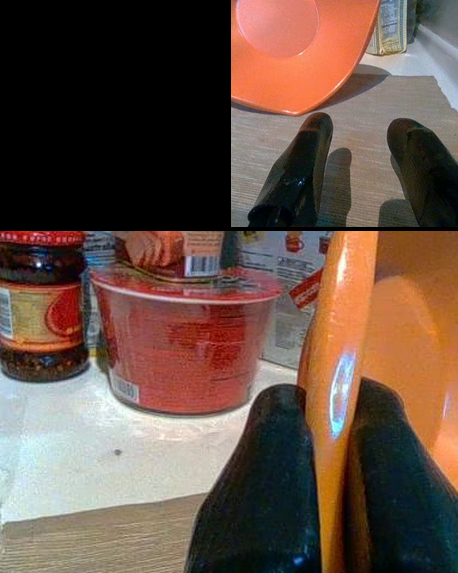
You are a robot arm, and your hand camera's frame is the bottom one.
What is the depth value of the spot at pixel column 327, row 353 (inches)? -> 3 in
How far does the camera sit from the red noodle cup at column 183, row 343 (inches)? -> 12 in
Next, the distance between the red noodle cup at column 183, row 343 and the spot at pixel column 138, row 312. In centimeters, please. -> 3 cm
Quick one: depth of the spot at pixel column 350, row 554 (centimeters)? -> 7 cm
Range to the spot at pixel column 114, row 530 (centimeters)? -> 22 cm
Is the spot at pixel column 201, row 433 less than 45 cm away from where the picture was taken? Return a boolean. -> true
